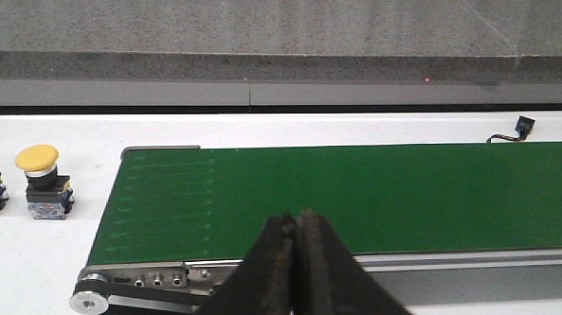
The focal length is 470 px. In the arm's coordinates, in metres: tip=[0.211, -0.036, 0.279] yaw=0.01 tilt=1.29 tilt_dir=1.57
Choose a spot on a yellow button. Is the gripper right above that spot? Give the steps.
Yellow button: at (36, 157)
Where the gripper would land: below the image
Error right in the image ≈ -0.234 m
Error up in the image ≈ 0.289 m
Image right, in the arm's axes = (cos(yaw), sin(yaw)) = (cos(0.01), sin(0.01)) = (1.000, 0.010)
Image up, in the arm's axes = (-sin(yaw), cos(yaw)) = (-0.010, 1.000)
Move = error right × image right + error up × image up = -0.234 × (1.000, 0.010) + 0.289 × (-0.010, 1.000) = (-0.237, 0.287) m
Goal = tip + move = (0.211, -0.036) + (-0.237, 0.287) = (-0.026, 0.251) m
Length of the move = √((-0.237)² + 0.287²) = 0.372 m
Lined up (within 0.02 m)? 0.372 ≥ 0.02, so no
